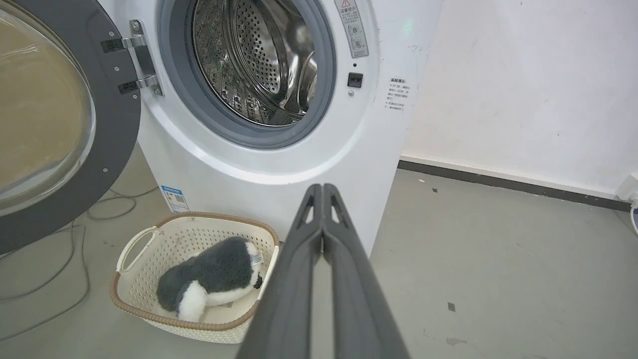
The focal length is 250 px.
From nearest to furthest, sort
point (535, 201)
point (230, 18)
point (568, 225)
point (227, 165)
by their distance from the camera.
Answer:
point (227, 165) → point (230, 18) → point (568, 225) → point (535, 201)

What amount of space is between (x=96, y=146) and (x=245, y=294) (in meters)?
0.401

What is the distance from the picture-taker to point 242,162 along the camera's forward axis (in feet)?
1.828

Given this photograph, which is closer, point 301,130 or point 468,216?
point 301,130

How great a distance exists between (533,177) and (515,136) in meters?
0.202

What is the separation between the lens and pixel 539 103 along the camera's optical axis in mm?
749

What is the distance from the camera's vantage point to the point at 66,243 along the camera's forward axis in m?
0.684

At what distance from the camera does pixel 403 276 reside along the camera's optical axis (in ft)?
2.123

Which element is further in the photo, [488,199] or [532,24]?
[488,199]

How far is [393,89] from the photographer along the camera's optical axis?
1.183 ft

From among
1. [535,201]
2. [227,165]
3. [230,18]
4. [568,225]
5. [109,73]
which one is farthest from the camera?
[535,201]

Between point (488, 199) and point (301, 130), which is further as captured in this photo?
point (488, 199)

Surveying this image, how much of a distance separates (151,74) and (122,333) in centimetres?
55.5

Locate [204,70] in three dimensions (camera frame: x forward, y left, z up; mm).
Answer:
(542, 254, 240)

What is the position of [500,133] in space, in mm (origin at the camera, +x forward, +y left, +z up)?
(836, -636, 154)

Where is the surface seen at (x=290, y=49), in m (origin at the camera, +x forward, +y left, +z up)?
(0.745, 0.084, 0.392)

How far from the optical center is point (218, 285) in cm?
49.5

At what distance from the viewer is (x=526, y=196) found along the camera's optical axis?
36.43 inches

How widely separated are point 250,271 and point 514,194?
1.008 meters

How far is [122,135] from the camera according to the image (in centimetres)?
45.9

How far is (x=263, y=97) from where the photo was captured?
2.737ft

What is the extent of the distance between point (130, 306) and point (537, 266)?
99.4 cm

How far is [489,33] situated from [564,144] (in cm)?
47.6
